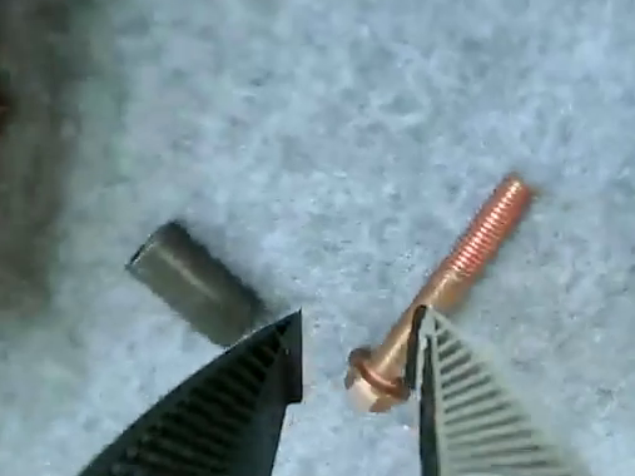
[request] What depth does the camera see the spot at pixel (440, 303) at? Tell me briefly.
[reply] Estimated at 150 millimeters.
[request] From where the camera sits, does the spot at pixel (457, 248) lie nearer than the spot at pixel (456, 24)?
[reply] no
[request] Is the copper bolt located at (446, 279) in front of the spot at pixel (308, 470), as seen from the camera?
[reply] yes
[request] Guess how far the spot at pixel (82, 94) is from the lens. Tell me briefly.
[reply] Depth: 132 millimeters.
[request] How far into the scene is the spot at pixel (438, 403), counting from the camera? Tell me briefly.
[reply] Depth: 92 millimeters.
[request] What is the depth value of the loose dark sleeve located at (192, 282)? Answer in a sentence.
[reply] It's 140 millimeters away.
